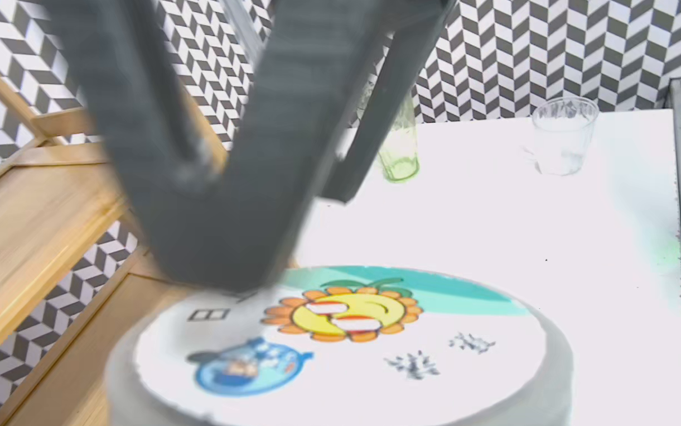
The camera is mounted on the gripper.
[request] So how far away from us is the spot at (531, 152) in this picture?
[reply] about 55.5cm
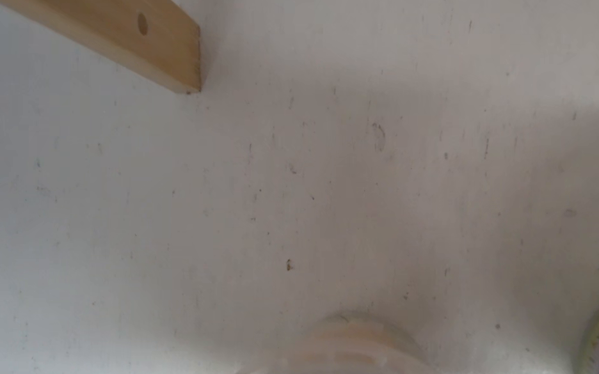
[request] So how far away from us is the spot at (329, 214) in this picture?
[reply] about 14.1cm
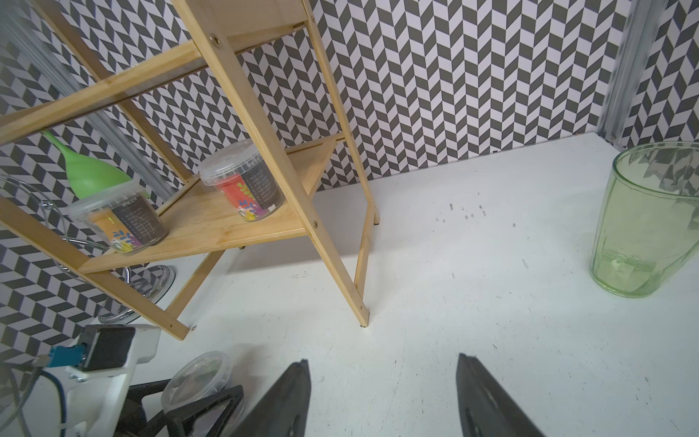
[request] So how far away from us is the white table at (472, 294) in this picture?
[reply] about 32.8cm
